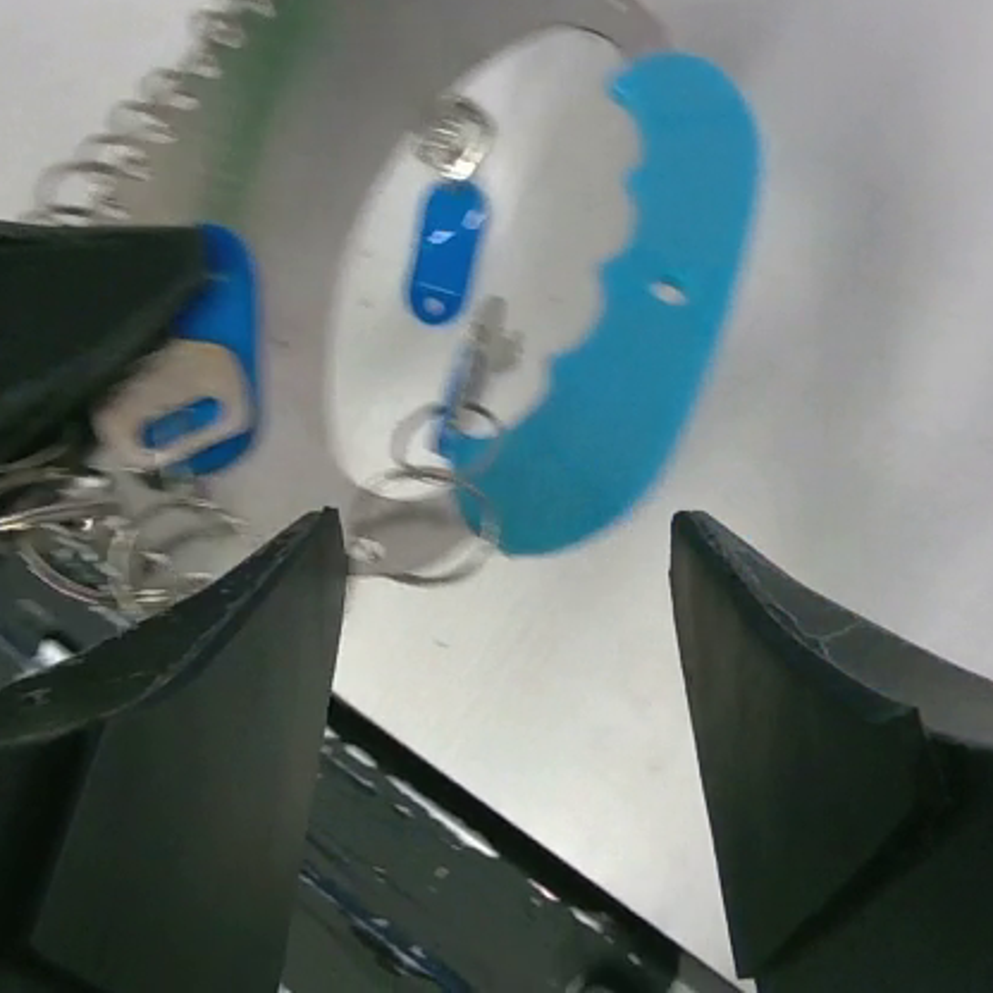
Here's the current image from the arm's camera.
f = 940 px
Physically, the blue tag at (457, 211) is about 4.8 centimeters in length.
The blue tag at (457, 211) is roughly 2.1 centimeters across.
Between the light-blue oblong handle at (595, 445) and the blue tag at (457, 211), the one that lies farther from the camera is the blue tag.
